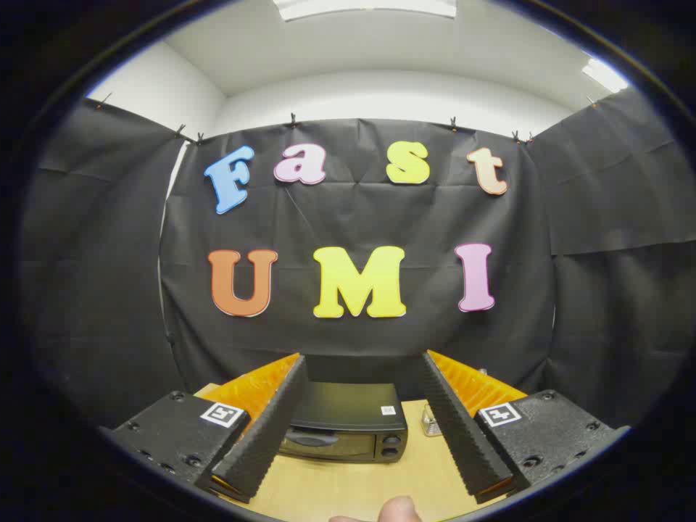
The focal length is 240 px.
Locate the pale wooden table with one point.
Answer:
(346, 494)

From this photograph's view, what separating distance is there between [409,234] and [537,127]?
1618 millimetres

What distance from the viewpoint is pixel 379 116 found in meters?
1.125

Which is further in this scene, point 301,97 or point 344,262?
point 301,97

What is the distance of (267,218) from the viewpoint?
1017 mm

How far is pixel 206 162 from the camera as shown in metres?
1.091

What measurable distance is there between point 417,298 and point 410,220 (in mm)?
376

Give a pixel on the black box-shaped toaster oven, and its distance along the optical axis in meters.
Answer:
(348, 424), 0.392 meters

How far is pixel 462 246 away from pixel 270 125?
51.71 inches

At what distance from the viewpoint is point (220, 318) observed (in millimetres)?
929

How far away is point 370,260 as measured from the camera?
95.1cm

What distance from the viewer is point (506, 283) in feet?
2.897

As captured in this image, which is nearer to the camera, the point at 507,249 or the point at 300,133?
the point at 507,249

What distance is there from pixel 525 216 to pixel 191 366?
1863mm

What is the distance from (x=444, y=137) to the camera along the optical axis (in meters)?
1.029

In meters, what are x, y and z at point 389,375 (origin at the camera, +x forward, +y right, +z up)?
(0.842, 0.161, -0.530)

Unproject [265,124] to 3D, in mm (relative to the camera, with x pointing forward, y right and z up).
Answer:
(1172, -524, 966)

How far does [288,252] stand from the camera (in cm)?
98.5
